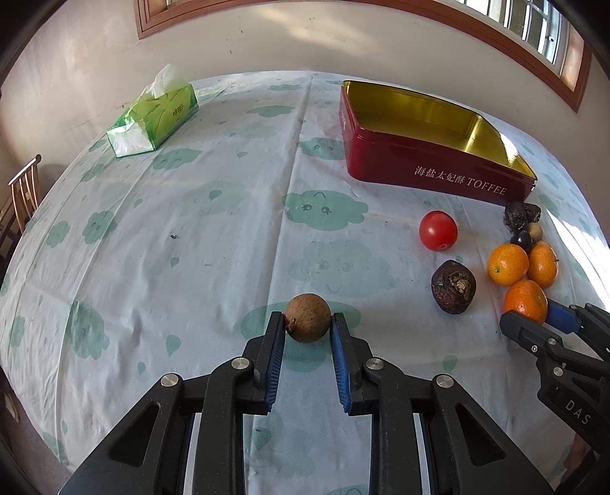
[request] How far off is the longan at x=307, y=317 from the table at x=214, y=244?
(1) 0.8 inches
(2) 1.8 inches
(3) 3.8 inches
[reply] 3
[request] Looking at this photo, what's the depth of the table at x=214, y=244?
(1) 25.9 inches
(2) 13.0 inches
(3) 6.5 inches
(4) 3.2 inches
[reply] 3
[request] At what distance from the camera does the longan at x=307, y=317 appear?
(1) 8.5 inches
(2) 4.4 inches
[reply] 2
